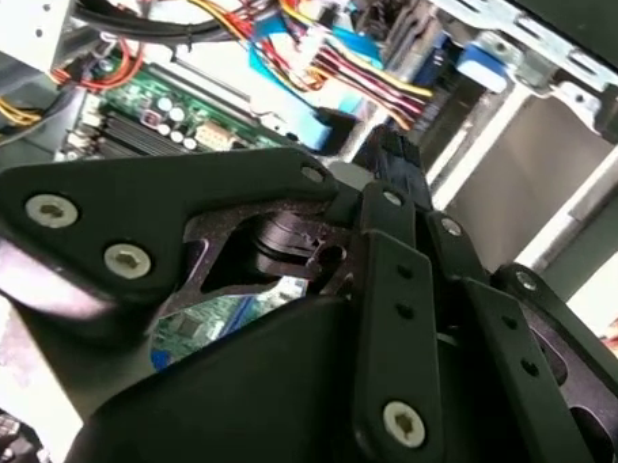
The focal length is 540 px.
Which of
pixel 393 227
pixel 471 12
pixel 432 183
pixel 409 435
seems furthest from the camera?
pixel 432 183

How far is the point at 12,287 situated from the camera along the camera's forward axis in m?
0.07

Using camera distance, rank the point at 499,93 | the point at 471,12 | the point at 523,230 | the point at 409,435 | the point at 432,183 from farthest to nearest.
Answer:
the point at 523,230 → the point at 432,183 → the point at 499,93 → the point at 471,12 → the point at 409,435

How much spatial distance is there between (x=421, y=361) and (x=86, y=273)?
1.81 inches

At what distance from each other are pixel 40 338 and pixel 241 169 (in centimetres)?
4.6

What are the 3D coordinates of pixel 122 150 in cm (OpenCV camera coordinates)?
(-12.6, -5.6, 37.5)

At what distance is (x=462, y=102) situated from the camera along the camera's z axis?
19.7 cm

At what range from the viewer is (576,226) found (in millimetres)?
201

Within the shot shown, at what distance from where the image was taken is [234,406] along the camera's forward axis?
0.07 meters

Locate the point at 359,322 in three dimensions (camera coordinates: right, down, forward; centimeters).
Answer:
(0.7, 1.3, 8.0)

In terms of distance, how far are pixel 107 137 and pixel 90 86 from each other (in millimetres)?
53

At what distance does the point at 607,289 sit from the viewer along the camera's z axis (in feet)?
1.39

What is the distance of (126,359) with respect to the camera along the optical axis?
0.07 metres

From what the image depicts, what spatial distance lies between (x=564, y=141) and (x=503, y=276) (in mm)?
173

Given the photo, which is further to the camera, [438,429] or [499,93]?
[499,93]

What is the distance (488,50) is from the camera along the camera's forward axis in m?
0.18

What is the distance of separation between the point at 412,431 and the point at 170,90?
0.33 meters

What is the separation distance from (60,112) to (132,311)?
35.6 cm

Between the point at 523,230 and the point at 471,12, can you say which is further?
the point at 523,230

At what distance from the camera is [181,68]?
0.36m

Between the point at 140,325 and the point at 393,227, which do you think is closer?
the point at 140,325

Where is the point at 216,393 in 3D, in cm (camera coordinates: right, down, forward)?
(-1.1, 2.0, 6.8)

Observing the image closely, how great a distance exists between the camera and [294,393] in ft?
0.24
